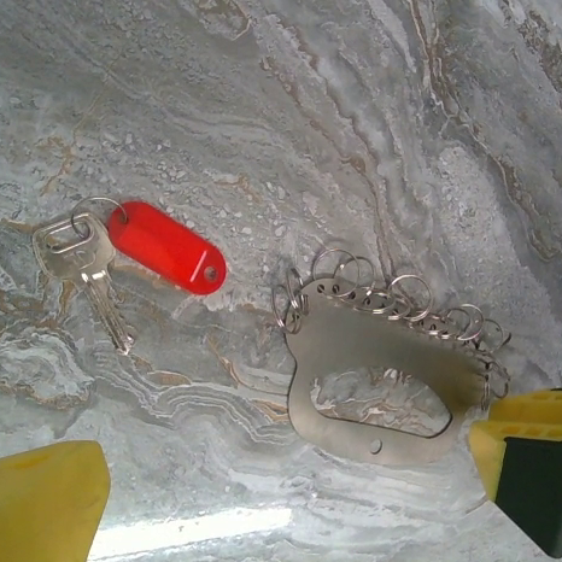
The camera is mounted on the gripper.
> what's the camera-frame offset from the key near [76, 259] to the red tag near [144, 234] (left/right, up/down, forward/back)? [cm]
right: 2 centimeters, up: 1 centimeter, forward: 1 centimeter
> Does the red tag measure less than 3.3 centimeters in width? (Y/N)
Y
